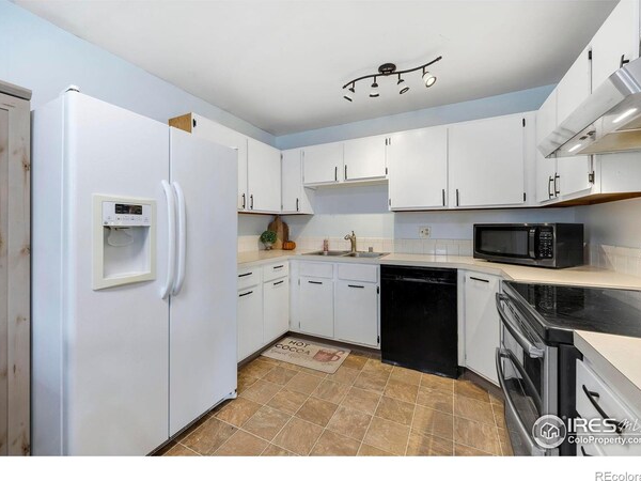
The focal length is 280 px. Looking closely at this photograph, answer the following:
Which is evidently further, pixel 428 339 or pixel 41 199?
pixel 428 339

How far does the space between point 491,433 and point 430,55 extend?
7.94 feet

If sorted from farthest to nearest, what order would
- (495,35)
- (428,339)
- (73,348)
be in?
(428,339) → (495,35) → (73,348)

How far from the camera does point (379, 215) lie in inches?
121

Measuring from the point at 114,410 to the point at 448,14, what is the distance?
2.65 meters

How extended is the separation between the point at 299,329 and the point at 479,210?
208cm

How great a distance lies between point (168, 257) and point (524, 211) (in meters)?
2.81

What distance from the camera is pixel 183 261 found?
1500 mm

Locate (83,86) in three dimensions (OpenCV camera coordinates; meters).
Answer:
(-1.51, -0.99, 1.81)

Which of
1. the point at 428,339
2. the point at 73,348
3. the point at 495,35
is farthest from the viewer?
the point at 428,339

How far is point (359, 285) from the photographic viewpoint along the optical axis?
2.55 m

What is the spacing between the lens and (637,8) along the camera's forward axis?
1.06m

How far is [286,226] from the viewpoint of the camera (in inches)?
141

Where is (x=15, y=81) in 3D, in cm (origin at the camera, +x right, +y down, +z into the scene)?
(-165, -86, 154)

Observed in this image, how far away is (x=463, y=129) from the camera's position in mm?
2412

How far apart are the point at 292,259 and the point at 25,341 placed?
6.43 feet

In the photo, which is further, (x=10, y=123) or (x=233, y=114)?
(x=233, y=114)

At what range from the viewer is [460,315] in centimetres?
216

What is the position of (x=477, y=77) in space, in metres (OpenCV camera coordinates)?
(1.25, -1.30, 2.24)

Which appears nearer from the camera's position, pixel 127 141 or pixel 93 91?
pixel 127 141

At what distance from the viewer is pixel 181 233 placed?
149 cm

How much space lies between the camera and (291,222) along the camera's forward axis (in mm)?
3609

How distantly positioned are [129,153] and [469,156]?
2.43 metres
